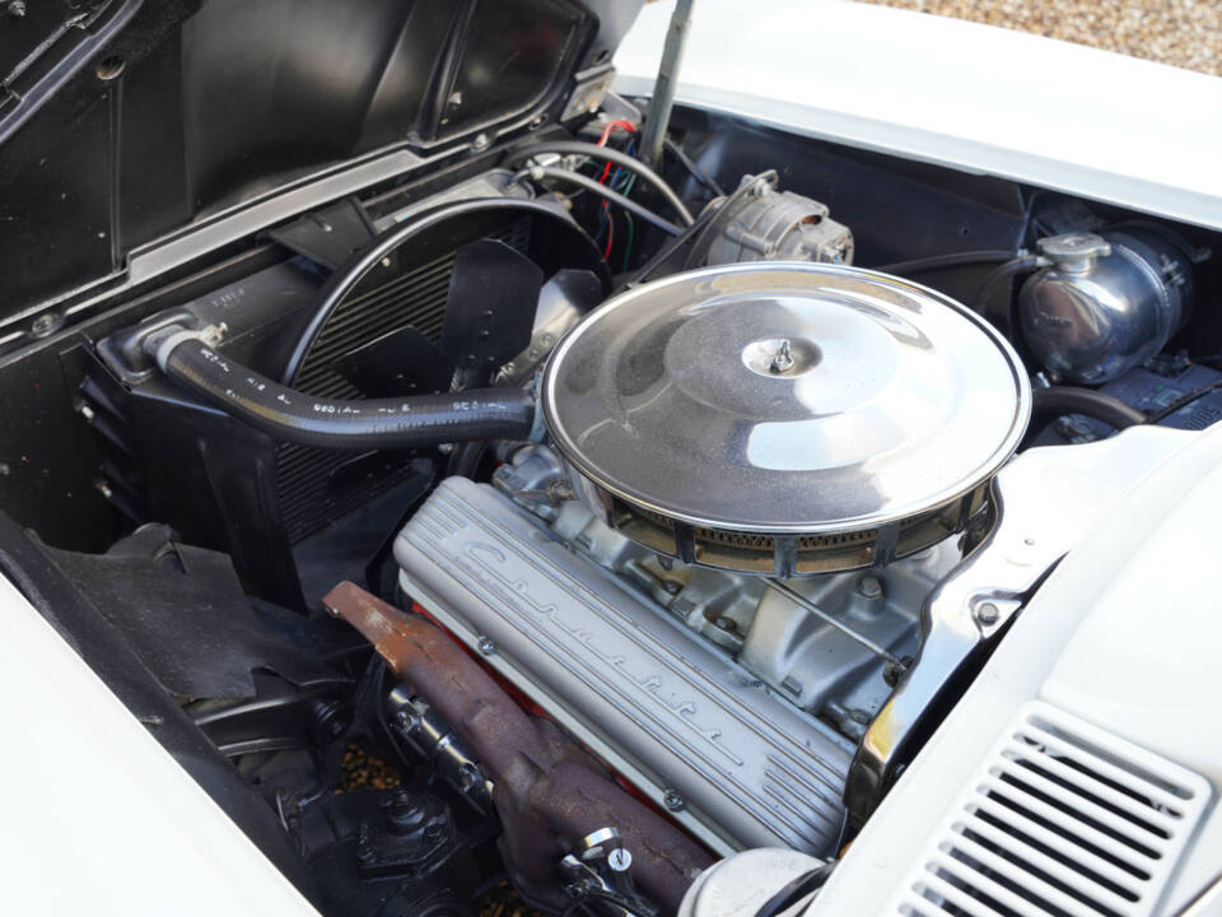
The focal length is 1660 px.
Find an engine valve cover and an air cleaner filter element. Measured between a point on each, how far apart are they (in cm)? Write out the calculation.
Engine valve cover: pixel (624, 676), depth ~ 130.8 cm
Air cleaner filter element: pixel (787, 415), depth ~ 126.9 cm
Offset across the image ~ 23.9 cm
Depth offset = 130.8 - 126.9 = 3.9 cm
Straight-line distance = sqrt(offset across the image**2 + depth offset**2) = sqrt(23.9**2 + 3.9**2) = 24.2 cm
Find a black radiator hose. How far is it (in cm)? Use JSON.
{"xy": [332, 412], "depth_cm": 140.1}
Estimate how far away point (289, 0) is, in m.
1.454
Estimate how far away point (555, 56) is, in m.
1.786
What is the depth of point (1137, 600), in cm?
112.3
